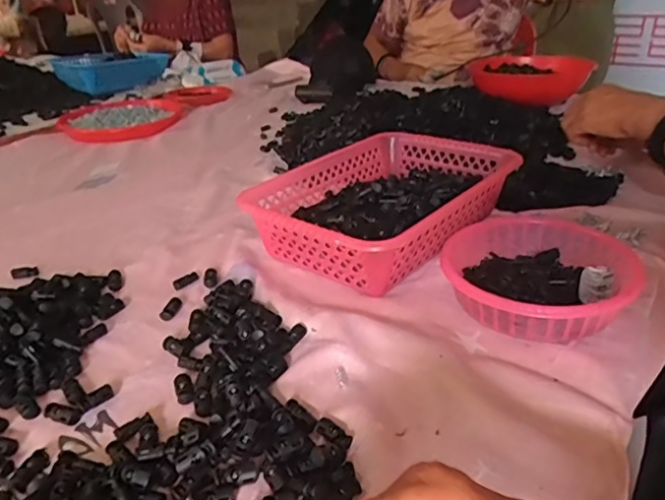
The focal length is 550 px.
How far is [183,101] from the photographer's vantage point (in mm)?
1213

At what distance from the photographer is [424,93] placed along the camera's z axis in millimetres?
1219

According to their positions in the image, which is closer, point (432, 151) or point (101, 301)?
point (101, 301)

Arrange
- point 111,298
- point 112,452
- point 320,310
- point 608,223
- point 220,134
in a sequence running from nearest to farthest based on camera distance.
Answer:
point 112,452, point 320,310, point 111,298, point 608,223, point 220,134

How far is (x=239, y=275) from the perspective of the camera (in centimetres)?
58.3

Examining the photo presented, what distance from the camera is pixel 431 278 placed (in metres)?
0.563

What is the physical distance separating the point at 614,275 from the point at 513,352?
129mm

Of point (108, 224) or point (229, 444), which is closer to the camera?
point (229, 444)

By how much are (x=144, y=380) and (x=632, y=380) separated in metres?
0.392

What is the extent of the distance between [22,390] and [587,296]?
48.4cm

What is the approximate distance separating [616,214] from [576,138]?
142 mm

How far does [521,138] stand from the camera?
82.7 cm

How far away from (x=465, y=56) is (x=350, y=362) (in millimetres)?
1113

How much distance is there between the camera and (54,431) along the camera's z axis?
1.353 ft

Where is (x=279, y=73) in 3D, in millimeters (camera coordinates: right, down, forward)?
(-139, -466, 1454)

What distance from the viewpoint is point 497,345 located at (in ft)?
1.553

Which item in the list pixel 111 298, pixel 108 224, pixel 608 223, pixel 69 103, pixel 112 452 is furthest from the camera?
pixel 69 103

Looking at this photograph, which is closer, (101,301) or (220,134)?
(101,301)

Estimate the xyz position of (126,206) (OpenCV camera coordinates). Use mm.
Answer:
(-291, -62, 778)

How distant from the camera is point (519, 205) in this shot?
678 millimetres

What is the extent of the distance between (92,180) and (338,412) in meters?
0.628

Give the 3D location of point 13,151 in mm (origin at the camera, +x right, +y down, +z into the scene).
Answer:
(-573, -177, 988)

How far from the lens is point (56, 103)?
1313 mm
